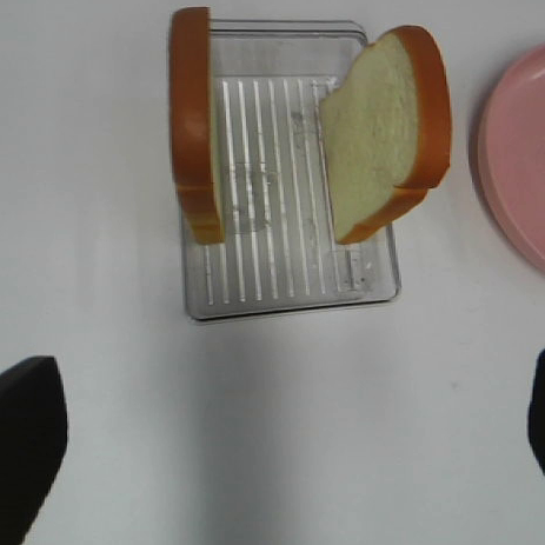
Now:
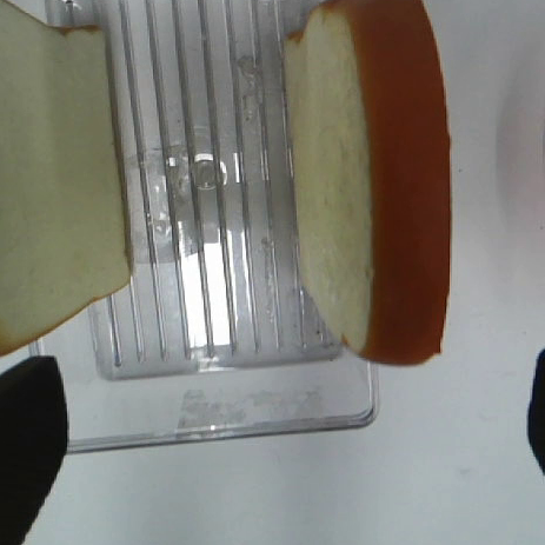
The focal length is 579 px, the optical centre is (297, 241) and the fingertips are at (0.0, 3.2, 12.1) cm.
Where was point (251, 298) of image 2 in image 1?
[301, 257]
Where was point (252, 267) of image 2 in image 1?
[302, 236]
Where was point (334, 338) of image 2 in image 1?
[358, 285]
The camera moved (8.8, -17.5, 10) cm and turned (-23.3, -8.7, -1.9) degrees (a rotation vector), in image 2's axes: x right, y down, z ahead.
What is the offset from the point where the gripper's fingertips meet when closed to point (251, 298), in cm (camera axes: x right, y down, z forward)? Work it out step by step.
In image 1: (301, 257)
Lens distortion: small
Corrected for the turn = (301, 257) rotated by (23.3, 8.7, 1.9) degrees = (398, 10)
Disparity in y = 10 - 298 = -288 px
Pixels from centre = 10 - 241 = -231 px
Depth = (focal length · move down - pixels from centre · move ahead) / disparity = (579 · (-17.5) - (-231) · 10) / (-288) = (-10132.5 - (-2310)) / (-288) = -7822.5 / (-288) = 27.2 cm
Right of the camera = (x - centre x) · depth / focal length = (251 - 297) · 27.2 / 579 = -2.2 cm
Down from the camera = (y - centre y) · depth / focal length = (298 - 241) · 27.2 / 579 = 2.7 cm
Offset = (right, down, depth) - fingertips = (-2.2, 2.7, 27.2) - (0.0, 3.2, 12.1) = (-2.2, -0.5, 15.1) cm
Between the fingers? no
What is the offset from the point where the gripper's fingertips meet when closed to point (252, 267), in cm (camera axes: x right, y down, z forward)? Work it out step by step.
In image 1: (302, 236)
Lens distortion: small
Corrected for the turn = (302, 236) rotated by (23.3, 8.7, 1.9) degrees = (401, -15)
Disparity in y = -15 - 267 = -282 px
Pixels from centre = -15 - 241 = -256 px
Depth = (focal length · move down - pixels from centre · move ahead) / disparity = (579 · (-17.5) - (-256) · 10) / (-282) = (-10132.5 - (-2560)) / (-282) = -7572.5 / (-282) = 26.9 cm
Right of the camera = (x - centre x) · depth / focal length = (252 - 297) · 26.9 / 579 = -2.1 cm
Down from the camera = (y - centre y) · depth / focal length = (267 - 241) · 26.9 / 579 = 1.2 cm
Offset = (right, down, depth) - fingertips = (-2.1, 1.2, 26.9) - (0.0, 3.2, 12.1) = (-2.1, -2.0, 14.8) cm
Between the fingers? no
